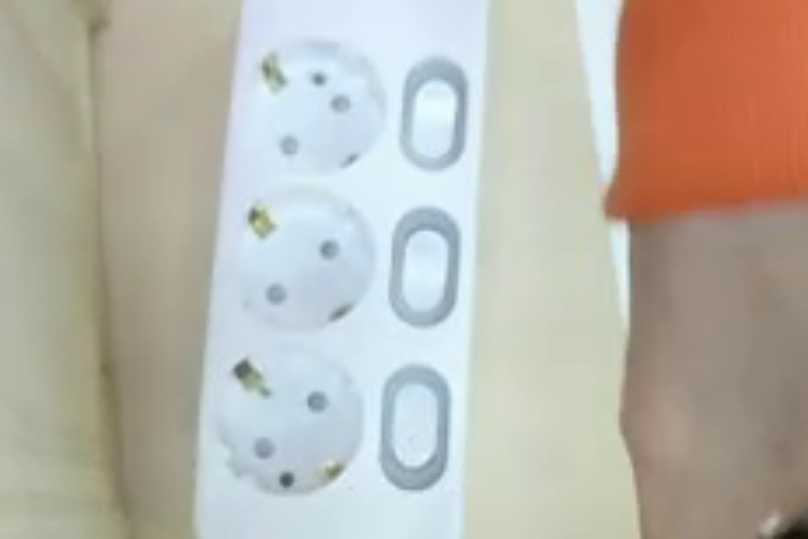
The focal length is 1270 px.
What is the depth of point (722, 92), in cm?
19.2
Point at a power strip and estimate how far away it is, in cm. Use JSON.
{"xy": [330, 474], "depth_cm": 31.4}
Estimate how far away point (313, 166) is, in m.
0.331
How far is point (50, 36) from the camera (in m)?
0.309
